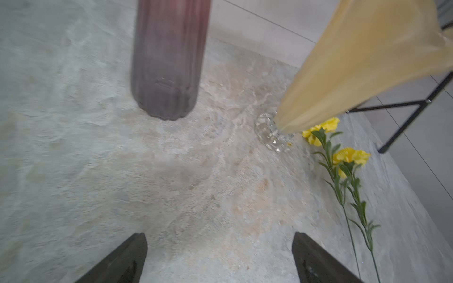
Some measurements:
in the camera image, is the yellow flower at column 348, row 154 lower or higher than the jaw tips Higher
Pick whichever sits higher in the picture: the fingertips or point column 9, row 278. The fingertips
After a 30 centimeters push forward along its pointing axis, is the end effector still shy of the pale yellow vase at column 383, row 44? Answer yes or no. No
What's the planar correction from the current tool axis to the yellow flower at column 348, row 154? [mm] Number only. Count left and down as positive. [-268, 75]
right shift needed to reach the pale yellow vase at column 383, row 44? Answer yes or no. Yes
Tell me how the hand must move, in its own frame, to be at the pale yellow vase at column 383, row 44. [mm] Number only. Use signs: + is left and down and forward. [-148, -101, 107]
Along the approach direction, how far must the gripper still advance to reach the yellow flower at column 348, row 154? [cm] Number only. 22.7
